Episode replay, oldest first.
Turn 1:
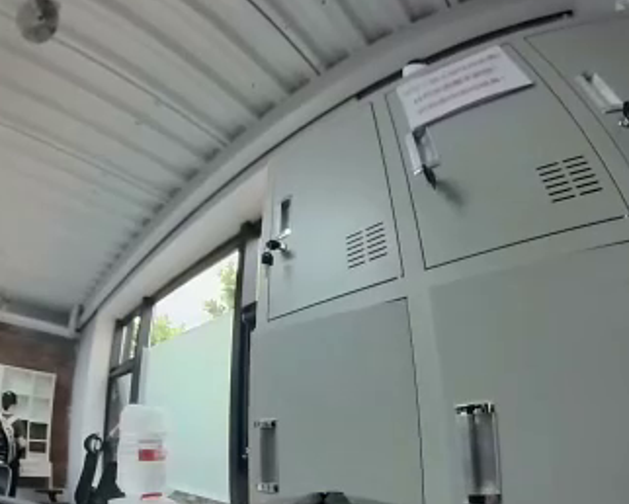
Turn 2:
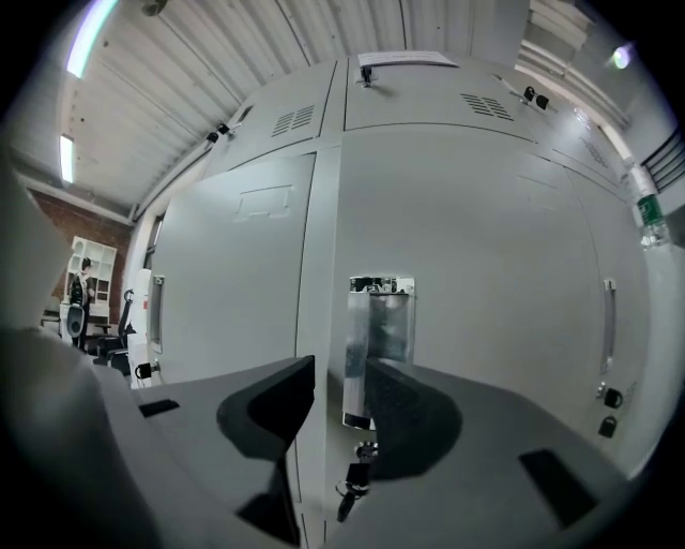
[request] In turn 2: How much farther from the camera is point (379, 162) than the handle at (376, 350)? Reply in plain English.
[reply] The depth of point (379, 162) exceeds that of the handle at (376, 350) by 29 millimetres.
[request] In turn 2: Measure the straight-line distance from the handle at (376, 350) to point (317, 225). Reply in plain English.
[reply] A string stretched from the handle at (376, 350) to point (317, 225) would measure 107 millimetres.
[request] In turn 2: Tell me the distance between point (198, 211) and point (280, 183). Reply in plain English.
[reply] The estimated distance from point (280, 183) to point (198, 211) is 135 millimetres.
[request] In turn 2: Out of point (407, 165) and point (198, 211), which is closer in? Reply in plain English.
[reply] Of the two, point (407, 165) and point (198, 211), the one nearest the camera is point (407, 165).
